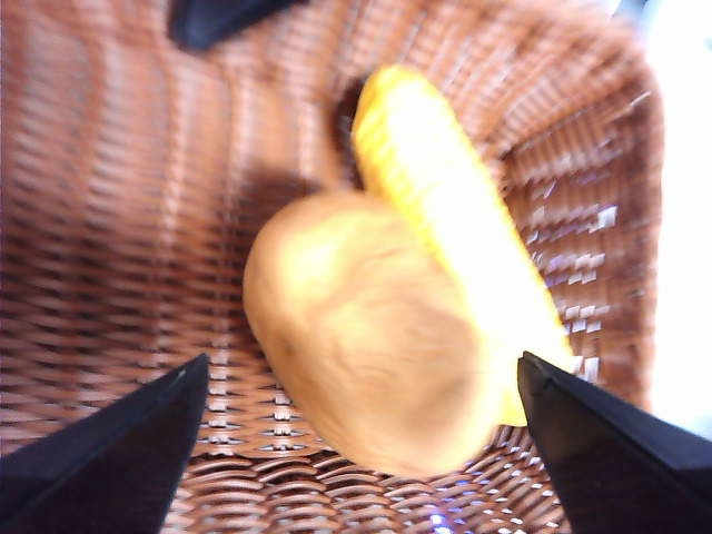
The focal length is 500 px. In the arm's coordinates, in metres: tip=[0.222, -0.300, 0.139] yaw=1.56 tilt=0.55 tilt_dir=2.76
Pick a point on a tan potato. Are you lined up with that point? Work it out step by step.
Tan potato: pixel (359, 323)
Going straight down, the gripper lands at: (350, 366)
Offset right in the image: about 0.003 m
Offset up in the image: about 0.013 m
Image right, in the arm's axes = (cos(yaw), sin(yaw)) = (cos(1.56), sin(1.56)) = (0.011, 1.000)
Image up, in the arm's axes = (-sin(yaw), cos(yaw)) = (-1.000, 0.011)
Move = offset right * image right + offset up * image up = 0.003 * (0.011, 1.000) + 0.013 * (-1.000, 0.011) = (-0.013, 0.003) m
New position = tip + move = (0.222, -0.300) + (-0.013, 0.003) = (0.209, -0.297) m
Distance to move = sqrt((-0.013)^2 + 0.003^2) = 0.013 m
Lined up (within 0.02 m)? 0.013 < 0.02, so yes
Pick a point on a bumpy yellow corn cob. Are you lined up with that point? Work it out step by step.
Bumpy yellow corn cob: pixel (416, 156)
Going straight down, the gripper lands at: (350, 366)
Offset right in the image: about 0.030 m
Offset up in the image: about 0.078 m
Image right, in the arm's axes = (cos(yaw), sin(yaw)) = (cos(1.56), sin(1.56)) = (0.011, 1.000)
Image up, in the arm's axes = (-sin(yaw), cos(yaw)) = (-1.000, 0.011)
Move = offset right * image right + offset up * image up = 0.030 * (0.011, 1.000) + 0.078 * (-1.000, 0.011) = (-0.078, 0.031) m
New position = tip + move = (0.222, -0.300) + (-0.078, 0.031) = (0.144, -0.269) m
Distance to move = sqrt((-0.078)^2 + 0.031^2) = 0.084 m
Lined up (within 0.02 m)? 0.084 >= 0.02, so no
